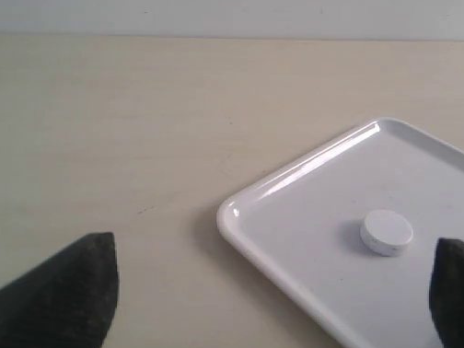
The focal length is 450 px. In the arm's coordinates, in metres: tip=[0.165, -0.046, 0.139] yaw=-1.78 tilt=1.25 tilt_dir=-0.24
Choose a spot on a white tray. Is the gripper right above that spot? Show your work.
White tray: at (294, 223)
Spot straight below the gripper: below the picture
Gap right in the picture ≈ 0.029 m
Gap up in the picture ≈ 0.179 m
Picture right, in the arm's axes = (cos(yaw), sin(yaw)) = (cos(-1.78), sin(-1.78)) = (-0.208, -0.978)
Picture up, in the arm's axes = (-sin(yaw), cos(yaw)) = (0.978, -0.208)
Move = gap right · picture right + gap up · picture up = 0.029 · (-0.208, -0.978) + 0.179 · (0.978, -0.208) = (0.169, -0.066) m
Target = tip + move = (0.165, -0.046) + (0.169, -0.066) = (0.334, -0.112) m
Length of the move = √(0.169² + (-0.066)²) = 0.181 m
Lined up (within 0.02 m)? 0.181 ≥ 0.02, so no
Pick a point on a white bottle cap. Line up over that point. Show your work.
White bottle cap: at (386, 232)
Spot straight below the gripper: below the picture
Gap right in the picture ≈ 0.100 m
Gap up in the picture ≈ 0.163 m
Picture right, in the arm's axes = (cos(yaw), sin(yaw)) = (cos(-1.78), sin(-1.78)) = (-0.208, -0.978)
Picture up, in the arm's axes = (-sin(yaw), cos(yaw)) = (0.978, -0.208)
Move = gap right · picture right + gap up · picture up = 0.100 · (-0.208, -0.978) + 0.163 · (0.978, -0.208) = (0.139, -0.132) m
Target = tip + move = (0.165, -0.046) + (0.139, -0.132) = (0.304, -0.178) m
Length of the move = √(0.139² + (-0.132)²) = 0.192 m
Lined up already (within 0.02 m)? 0.192 ≥ 0.02, so no
